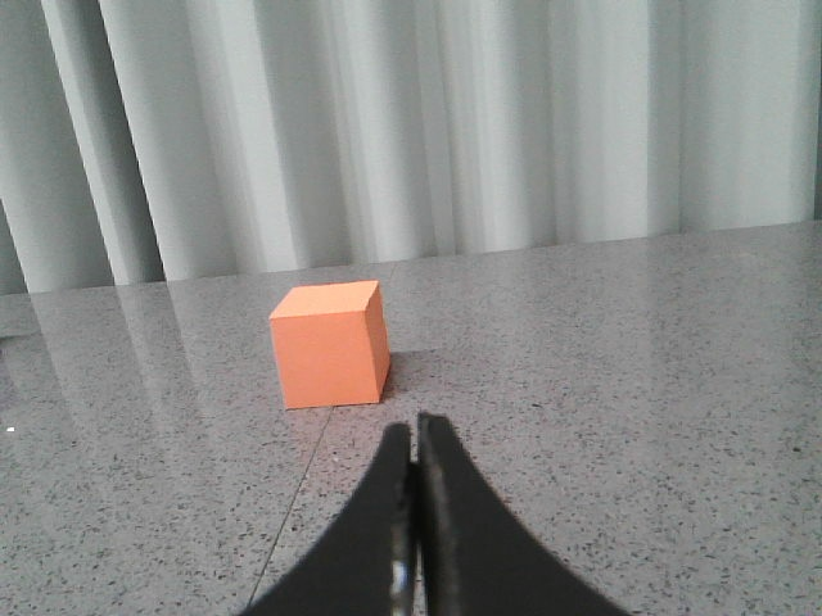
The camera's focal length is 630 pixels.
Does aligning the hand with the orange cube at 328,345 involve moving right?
no
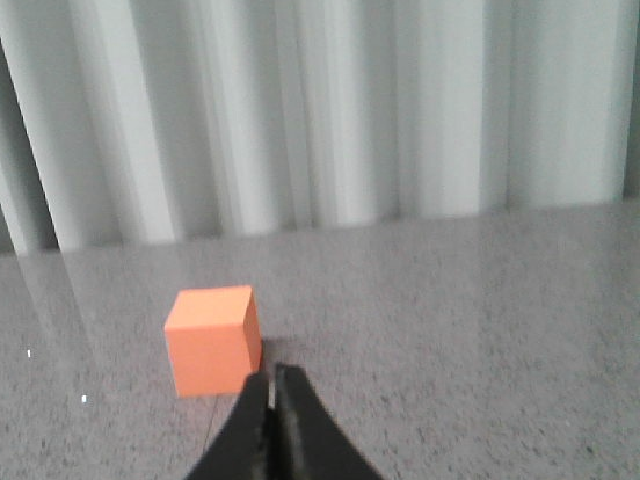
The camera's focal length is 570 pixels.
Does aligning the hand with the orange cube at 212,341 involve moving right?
no
